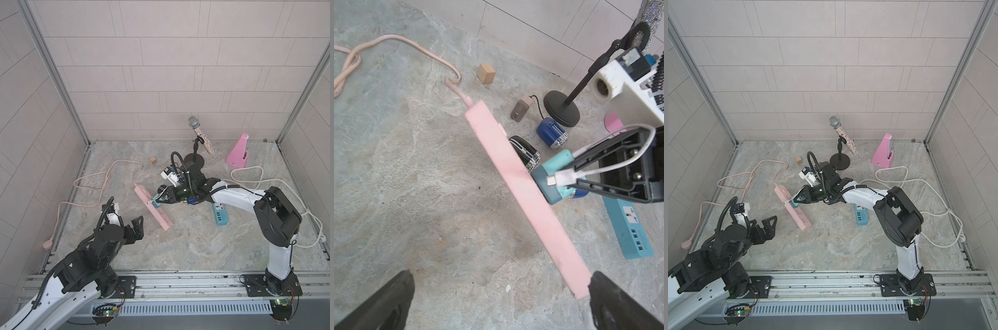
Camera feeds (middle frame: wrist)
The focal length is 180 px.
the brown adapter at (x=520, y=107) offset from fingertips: 0.041 m to the right, 0.028 m up and 0.347 m forward
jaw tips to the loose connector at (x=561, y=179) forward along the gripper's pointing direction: 0.098 m
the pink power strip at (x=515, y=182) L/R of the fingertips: right
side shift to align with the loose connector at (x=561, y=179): 0.060 m to the right
